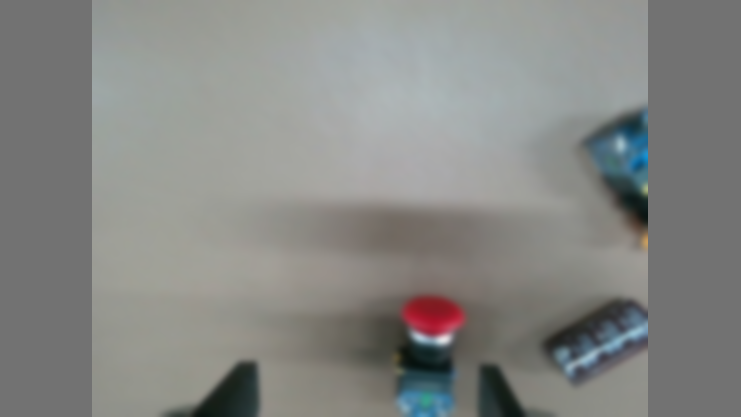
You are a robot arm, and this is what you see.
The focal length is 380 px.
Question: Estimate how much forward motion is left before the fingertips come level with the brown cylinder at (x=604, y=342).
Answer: The brown cylinder at (x=604, y=342): 2.4 inches.

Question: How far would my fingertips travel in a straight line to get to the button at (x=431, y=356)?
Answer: It measures 2.9 inches.

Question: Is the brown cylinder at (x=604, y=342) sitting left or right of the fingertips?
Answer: Pretty sure it's right.

